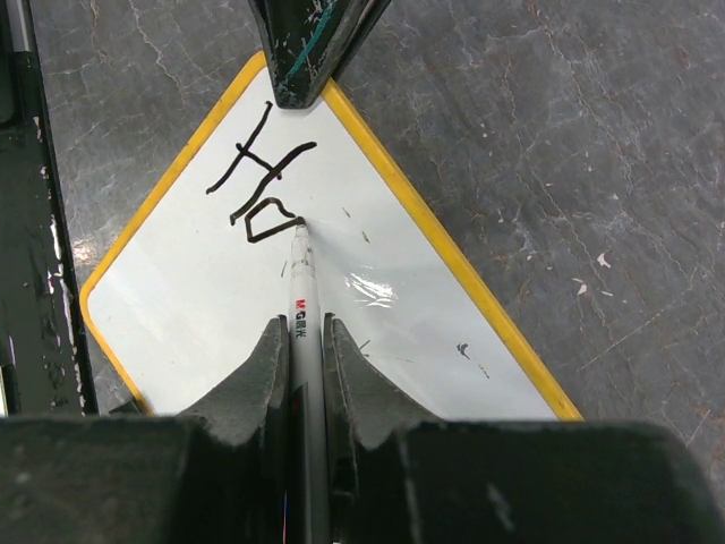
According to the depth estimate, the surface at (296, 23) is 15.3 centimetres from the camera.
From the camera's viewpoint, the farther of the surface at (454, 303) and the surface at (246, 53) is the surface at (246, 53).
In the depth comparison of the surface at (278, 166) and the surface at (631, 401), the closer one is the surface at (278, 166).
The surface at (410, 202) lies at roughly 16.9 centimetres from the camera.
